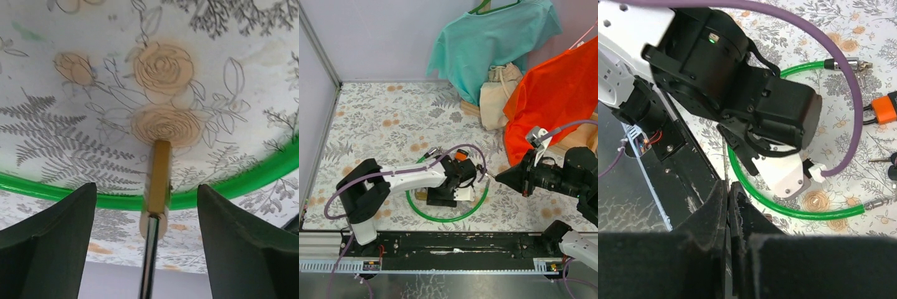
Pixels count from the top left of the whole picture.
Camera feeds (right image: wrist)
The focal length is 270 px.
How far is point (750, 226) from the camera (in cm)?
8.2
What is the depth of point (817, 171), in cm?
32.3
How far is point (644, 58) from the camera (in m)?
0.217
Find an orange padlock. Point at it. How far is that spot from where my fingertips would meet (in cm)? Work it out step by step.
Where the fingertips would meet: at (729, 185), depth ≈ 14.9 cm
Orange padlock: at (892, 107), depth ≈ 41.5 cm
Forward = object depth - fingertip depth = 41.5 - 14.9 = 26.6 cm
Right of the fingertips ≈ 25.1 cm
Down from the fingertips ≈ -8.8 cm
Straight-line distance = sqrt(forward^2 + right^2 + down^2) = sqrt(26.6^2 + 25.1^2 + (-8.8)^2) = 37.6 cm
